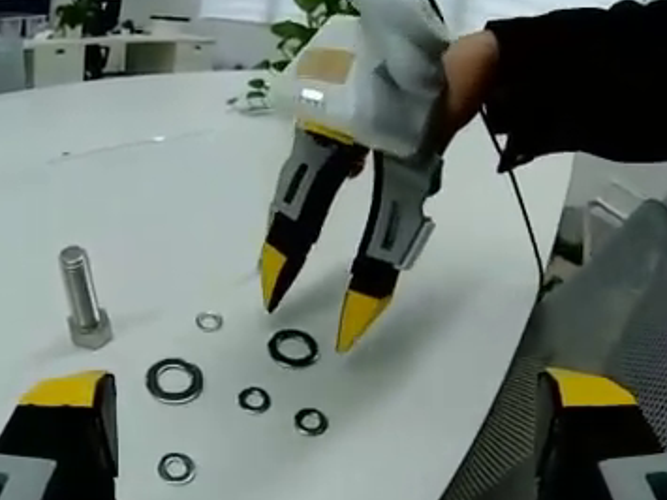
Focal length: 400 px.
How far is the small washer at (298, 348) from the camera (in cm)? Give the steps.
Physical size ≈ 3.4 cm
Edges: (269, 348), (318, 348)
Size in the image = 318 - 269 = 49 px
Distance from the camera = focal length × physical size / size in the image = 400 × 3.4 / 49 = 27.8 cm
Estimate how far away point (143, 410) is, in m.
0.190
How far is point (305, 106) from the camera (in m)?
0.160
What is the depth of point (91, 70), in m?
2.948
